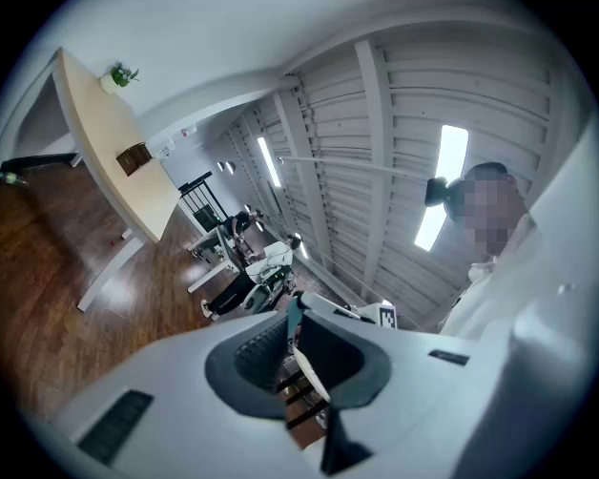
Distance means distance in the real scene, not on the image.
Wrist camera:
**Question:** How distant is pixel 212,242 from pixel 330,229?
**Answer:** 8.9 ft

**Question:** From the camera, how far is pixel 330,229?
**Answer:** 11.8 ft

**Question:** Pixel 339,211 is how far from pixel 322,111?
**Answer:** 6.1 ft

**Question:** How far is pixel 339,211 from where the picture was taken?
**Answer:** 9.6 ft

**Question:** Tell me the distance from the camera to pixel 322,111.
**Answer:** 5.5 ft

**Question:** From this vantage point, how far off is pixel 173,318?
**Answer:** 3.1 ft

